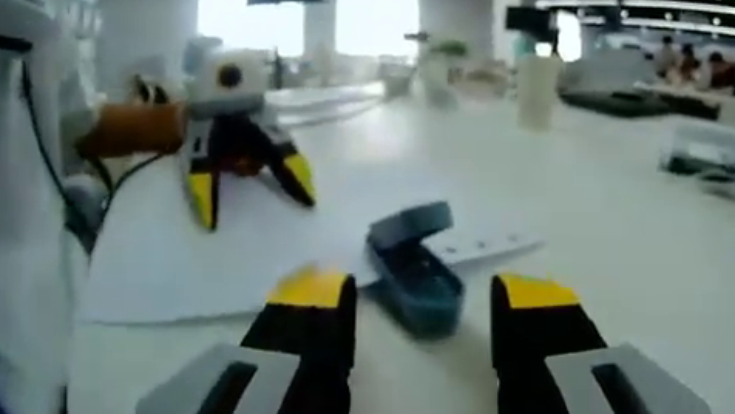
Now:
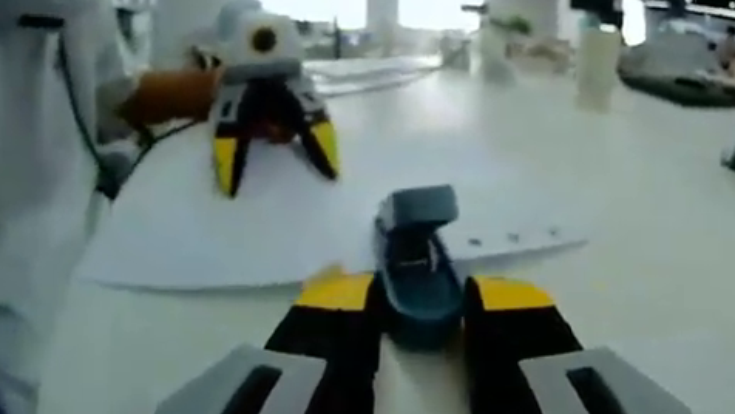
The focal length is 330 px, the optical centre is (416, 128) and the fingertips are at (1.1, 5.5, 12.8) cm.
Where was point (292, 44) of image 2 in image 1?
[256, 78]
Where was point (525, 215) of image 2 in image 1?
[488, 225]
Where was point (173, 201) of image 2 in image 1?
[158, 237]
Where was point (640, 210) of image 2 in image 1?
[587, 214]
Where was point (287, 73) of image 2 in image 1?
[250, 107]
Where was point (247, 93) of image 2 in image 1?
[214, 128]
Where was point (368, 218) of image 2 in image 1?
[354, 241]
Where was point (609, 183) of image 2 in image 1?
[556, 193]
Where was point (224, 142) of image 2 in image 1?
[200, 177]
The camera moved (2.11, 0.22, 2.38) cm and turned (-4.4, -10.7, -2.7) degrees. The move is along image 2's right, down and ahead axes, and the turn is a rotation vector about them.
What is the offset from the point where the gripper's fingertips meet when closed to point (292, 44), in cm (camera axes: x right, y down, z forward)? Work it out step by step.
Same point in image 1: (256, 78)
Lens distortion: too large to triangulate
Depth ≈ 27.6 cm
Right of the camera ≈ -11.2 cm
Down from the camera ≈ -7.6 cm
Offset = (right, down, depth) - fingertips = (-11.2, -7.6, 27.6) - (1.1, 5.5, 12.8) = (-12.3, -13.1, 14.8) cm
Between the fingers? no
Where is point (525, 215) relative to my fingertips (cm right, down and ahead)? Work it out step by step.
Same point in image 1: (488, 225)
Lens distortion: too large to triangulate
Depth ≈ 19.0 cm
Right of the camera ≈ 6.7 cm
Down from the camera ≈ 5.4 cm
Offset = (right, down, depth) - fingertips = (6.7, 5.4, 19.0) - (1.1, 5.5, 12.8) = (5.6, -0.1, 6.2) cm
Between the fingers? no
